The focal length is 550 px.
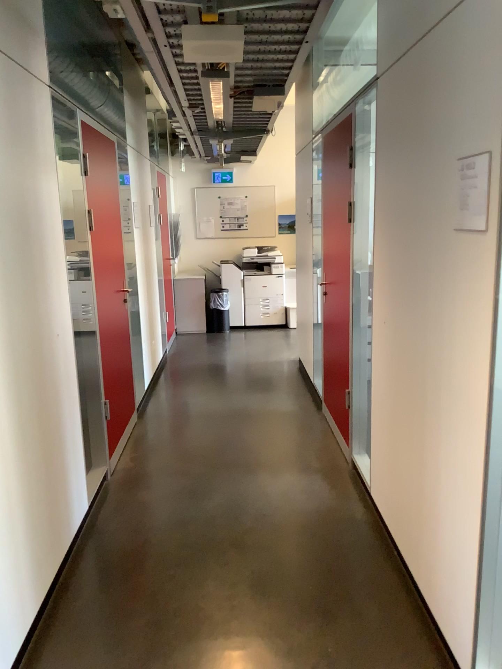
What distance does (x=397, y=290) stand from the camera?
235cm

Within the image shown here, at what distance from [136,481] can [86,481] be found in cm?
33

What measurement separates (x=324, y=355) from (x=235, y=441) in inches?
35.0

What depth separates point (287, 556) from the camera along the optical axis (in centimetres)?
256

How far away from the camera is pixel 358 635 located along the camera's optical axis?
2.08 metres

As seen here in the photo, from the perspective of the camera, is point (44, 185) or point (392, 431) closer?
point (44, 185)

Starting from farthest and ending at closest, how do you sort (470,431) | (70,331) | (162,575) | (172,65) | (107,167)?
1. (107,167)
2. (172,65)
3. (70,331)
4. (162,575)
5. (470,431)

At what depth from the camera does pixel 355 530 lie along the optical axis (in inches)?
109

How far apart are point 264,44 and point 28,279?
1.54 meters

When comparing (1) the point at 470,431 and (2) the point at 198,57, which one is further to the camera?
(2) the point at 198,57

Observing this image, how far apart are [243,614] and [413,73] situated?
7.15 ft

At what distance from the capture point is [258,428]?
4129 mm

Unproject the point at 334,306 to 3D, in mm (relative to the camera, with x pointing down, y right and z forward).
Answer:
(-145, 573, 3746)

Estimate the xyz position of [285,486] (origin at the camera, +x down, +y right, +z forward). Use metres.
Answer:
(0.93, 0.20, 3.23)

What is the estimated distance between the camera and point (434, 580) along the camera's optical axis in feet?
6.59

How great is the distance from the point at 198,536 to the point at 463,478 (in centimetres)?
150

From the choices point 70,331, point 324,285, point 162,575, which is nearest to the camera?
point 162,575

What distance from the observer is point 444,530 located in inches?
73.4

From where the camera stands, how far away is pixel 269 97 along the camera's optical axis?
3.36 m

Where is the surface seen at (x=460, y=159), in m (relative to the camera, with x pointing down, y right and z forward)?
(-0.50, 0.63, 1.65)

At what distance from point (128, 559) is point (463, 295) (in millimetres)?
1914

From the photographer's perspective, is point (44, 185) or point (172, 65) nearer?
point (44, 185)

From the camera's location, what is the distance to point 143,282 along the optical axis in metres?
4.91
